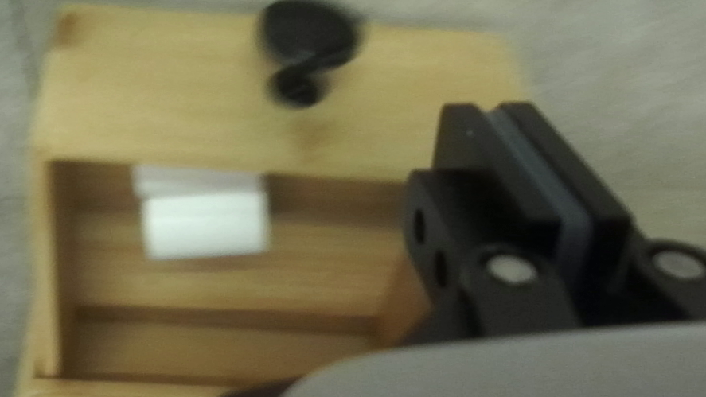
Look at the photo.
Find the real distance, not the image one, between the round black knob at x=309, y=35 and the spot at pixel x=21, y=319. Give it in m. Around 0.290 m.
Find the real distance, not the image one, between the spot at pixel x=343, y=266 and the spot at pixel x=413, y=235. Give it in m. Around 0.240 m.
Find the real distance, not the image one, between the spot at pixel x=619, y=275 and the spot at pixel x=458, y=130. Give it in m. Around 0.036 m.
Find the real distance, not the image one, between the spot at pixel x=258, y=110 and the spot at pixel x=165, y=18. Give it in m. Around 0.051 m.
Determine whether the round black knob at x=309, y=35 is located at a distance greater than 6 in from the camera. yes
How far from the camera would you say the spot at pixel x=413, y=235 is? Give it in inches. The spot at pixel x=413, y=235 sits about 6.2 in away.
